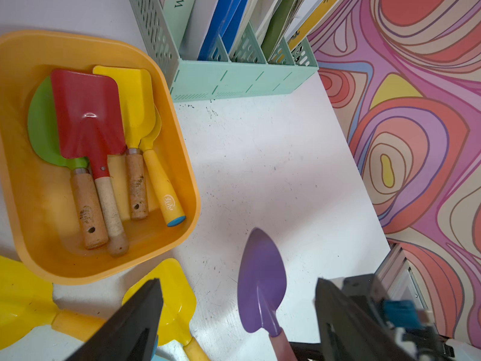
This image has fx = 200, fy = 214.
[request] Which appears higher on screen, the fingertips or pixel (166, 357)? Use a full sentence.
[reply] The fingertips are higher in the frame.
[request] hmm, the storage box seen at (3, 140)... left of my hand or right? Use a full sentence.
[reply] To grasp the storage box seen at (3, 140), the jaws have to slide left.
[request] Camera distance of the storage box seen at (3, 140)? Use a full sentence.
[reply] The scene depth at the storage box seen at (3, 140) is 179mm.
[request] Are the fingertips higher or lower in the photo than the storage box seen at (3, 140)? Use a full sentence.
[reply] In the photo, the fingertips appear lower than the storage box seen at (3, 140).
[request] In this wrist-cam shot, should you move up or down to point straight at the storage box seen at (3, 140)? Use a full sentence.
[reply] In the gripper's camera frame, the direction toward the storage box seen at (3, 140) is up.
